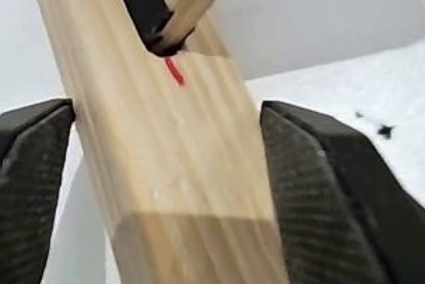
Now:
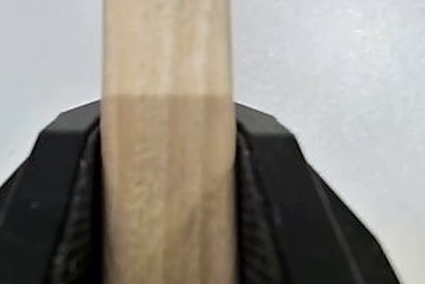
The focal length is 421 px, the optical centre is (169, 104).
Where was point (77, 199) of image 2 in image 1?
on the gripper
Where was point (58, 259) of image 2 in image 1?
on the gripper
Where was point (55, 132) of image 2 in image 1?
on the gripper
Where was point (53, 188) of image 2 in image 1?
on the gripper
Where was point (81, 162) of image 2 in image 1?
on the gripper
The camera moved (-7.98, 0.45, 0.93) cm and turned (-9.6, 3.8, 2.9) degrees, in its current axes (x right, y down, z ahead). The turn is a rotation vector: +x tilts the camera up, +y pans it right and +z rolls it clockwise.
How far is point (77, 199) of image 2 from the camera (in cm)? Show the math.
Match in image 1: it moves with the camera, so can't triangulate
Depth ≈ 6.3 cm
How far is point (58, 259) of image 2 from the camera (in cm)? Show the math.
Match in image 1: it moves with the camera, so can't triangulate
Depth ≈ 5.6 cm
